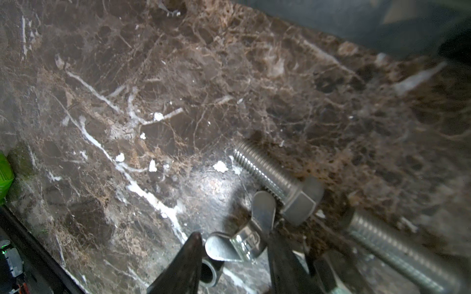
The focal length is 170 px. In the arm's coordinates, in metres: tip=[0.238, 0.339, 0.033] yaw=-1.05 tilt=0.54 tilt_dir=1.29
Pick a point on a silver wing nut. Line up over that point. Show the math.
Silver wing nut: at (262, 208)
Going straight down, the gripper lands at: (239, 230)
Error right in the image: about 0.013 m
Error up in the image: about 0.013 m
Image right, in the arm's axes = (cos(yaw), sin(yaw)) = (cos(-1.05), sin(-1.05)) = (0.498, -0.867)
Image up, in the arm's axes = (-sin(yaw), cos(yaw)) = (0.867, 0.498)
Move = error right * image right + error up * image up = 0.013 * (0.498, -0.867) + 0.013 * (0.867, 0.498) = (0.018, -0.005) m
Goal = tip + move = (0.238, 0.339) + (0.018, -0.005) = (0.256, 0.334) m
Distance to move = sqrt(0.018^2 + (-0.005)^2) = 0.019 m
Already lined up (within 0.02 m)? 0.019 < 0.02, so yes
